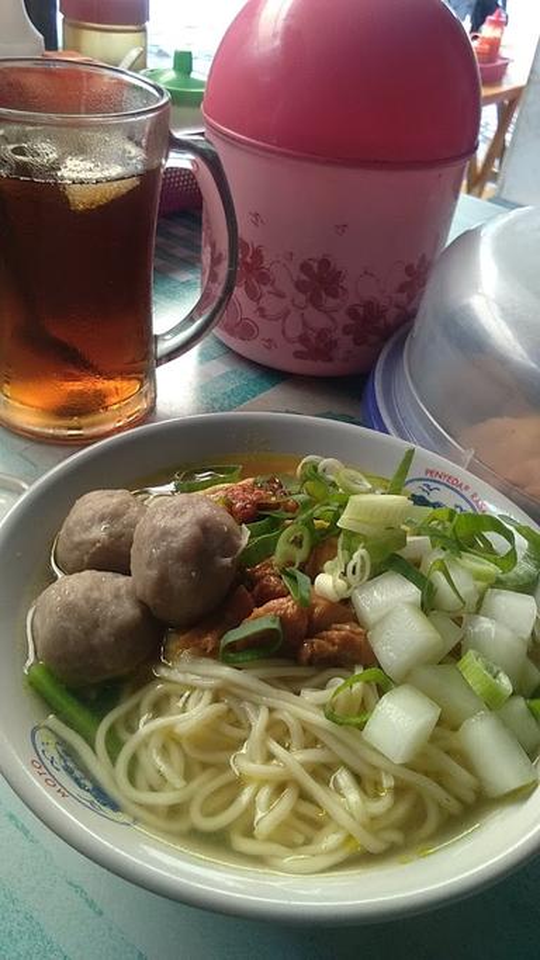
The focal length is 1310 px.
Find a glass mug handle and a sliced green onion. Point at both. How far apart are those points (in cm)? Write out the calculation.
Glass mug handle: at (217, 249), depth ~ 55.6 cm
Sliced green onion: at (68, 707), depth ~ 39.6 cm
Offset across the image ~ 17.1 cm
Depth offset = 55.6 - 39.6 = 16.0 cm
Total distance = sqrt(offset across the image**2 + depth offset**2) = sqrt(17.1**2 + 16.0**2) = 23.4 cm
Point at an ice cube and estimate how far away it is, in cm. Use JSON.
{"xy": [97, 193], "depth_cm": 46.5}
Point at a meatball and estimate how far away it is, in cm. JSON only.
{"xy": [184, 557], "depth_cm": 40.6}
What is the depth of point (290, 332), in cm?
57.4
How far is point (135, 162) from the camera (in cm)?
47.7
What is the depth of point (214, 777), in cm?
41.1
